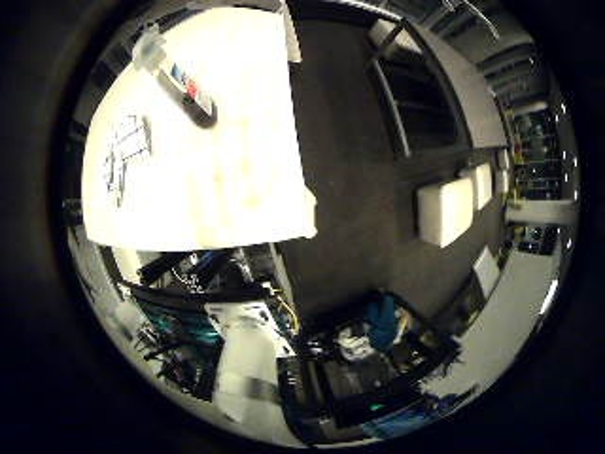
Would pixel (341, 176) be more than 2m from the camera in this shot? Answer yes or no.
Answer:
no
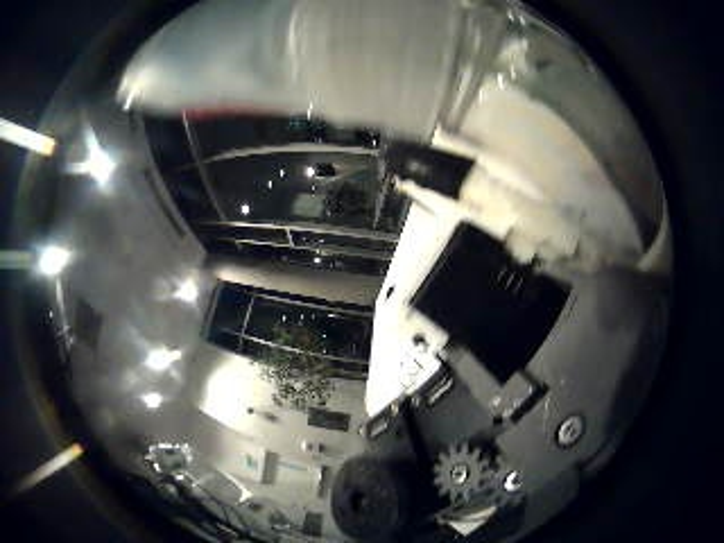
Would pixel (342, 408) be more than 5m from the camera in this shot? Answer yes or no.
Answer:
no
